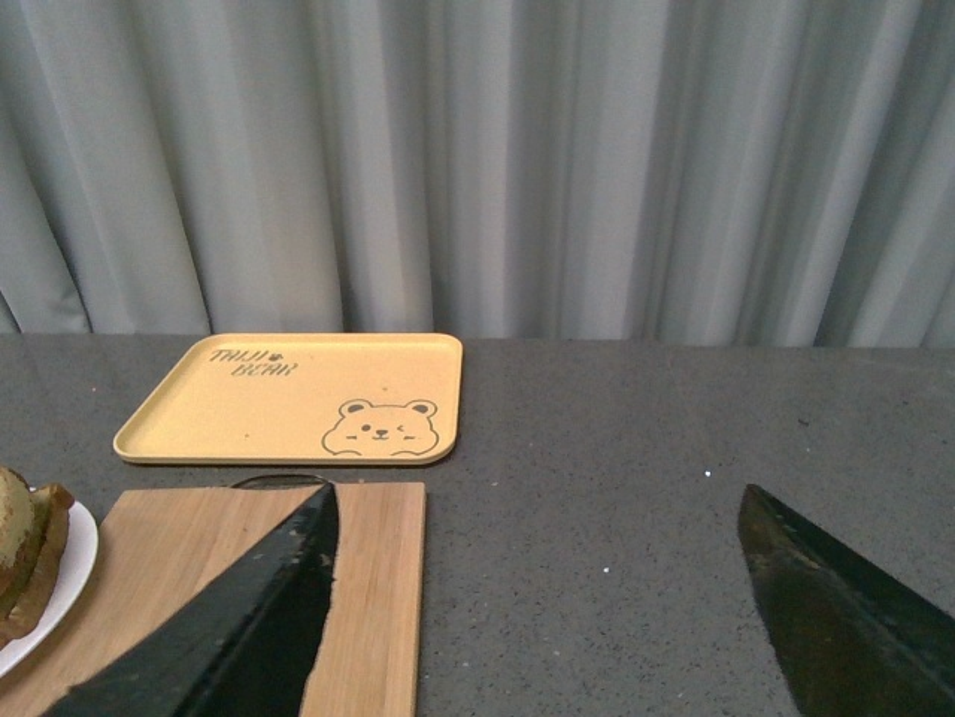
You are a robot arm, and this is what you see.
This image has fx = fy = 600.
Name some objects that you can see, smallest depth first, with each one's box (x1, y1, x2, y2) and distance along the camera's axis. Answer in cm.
- sandwich: [0, 466, 73, 648], 38.1 cm
- white plate: [0, 502, 98, 677], 39.1 cm
- wooden cutting board: [0, 484, 425, 717], 41.8 cm
- yellow bear tray: [113, 333, 463, 465], 60.9 cm
- gray curtain: [0, 0, 955, 347], 65.3 cm

